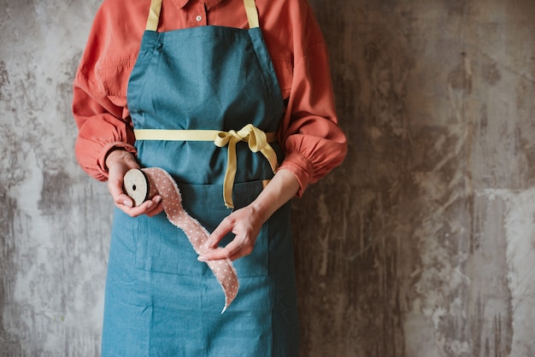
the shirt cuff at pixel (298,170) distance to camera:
1.54m
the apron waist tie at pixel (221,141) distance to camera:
1.51m
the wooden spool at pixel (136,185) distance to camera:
1.46m
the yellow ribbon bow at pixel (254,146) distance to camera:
1.52m
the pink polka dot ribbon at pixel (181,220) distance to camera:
1.50m
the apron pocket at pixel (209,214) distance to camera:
1.55m
